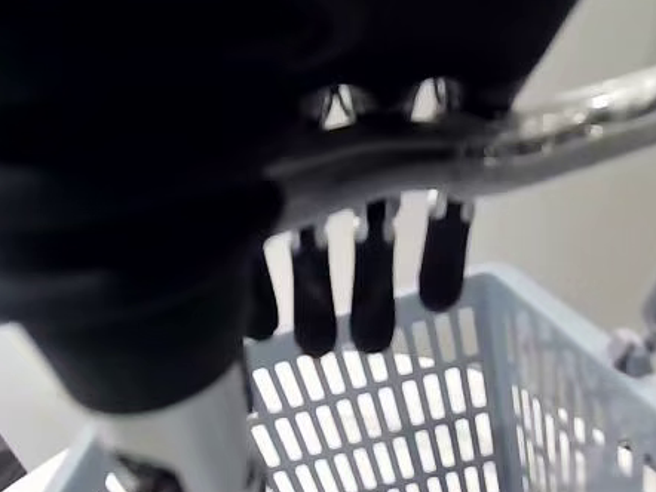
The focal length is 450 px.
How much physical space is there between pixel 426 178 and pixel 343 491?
301mm

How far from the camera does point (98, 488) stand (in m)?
0.217

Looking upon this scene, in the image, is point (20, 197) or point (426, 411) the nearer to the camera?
point (20, 197)

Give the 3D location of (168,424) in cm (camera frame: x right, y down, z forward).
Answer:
(-2.6, 2.9, 6.9)

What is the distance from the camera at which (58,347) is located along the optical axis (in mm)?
63

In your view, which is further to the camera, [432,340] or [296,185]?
[432,340]

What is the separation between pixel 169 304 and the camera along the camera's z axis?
0.196ft

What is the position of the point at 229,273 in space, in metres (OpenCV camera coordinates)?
(-0.014, 0.004, 0.065)

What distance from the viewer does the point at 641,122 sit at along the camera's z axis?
7.7cm

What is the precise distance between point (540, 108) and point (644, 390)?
0.136 metres

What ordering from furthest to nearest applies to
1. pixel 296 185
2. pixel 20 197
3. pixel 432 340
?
1. pixel 432 340
2. pixel 296 185
3. pixel 20 197

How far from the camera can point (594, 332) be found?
7.79 inches

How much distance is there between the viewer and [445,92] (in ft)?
0.265

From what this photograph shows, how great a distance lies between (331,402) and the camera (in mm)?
296

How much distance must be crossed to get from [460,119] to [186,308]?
5.6 centimetres

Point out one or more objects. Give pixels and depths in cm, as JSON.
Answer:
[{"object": "handle", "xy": [616, 104], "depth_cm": 7.7}]

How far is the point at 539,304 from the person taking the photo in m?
0.227

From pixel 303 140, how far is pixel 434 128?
0.89 inches
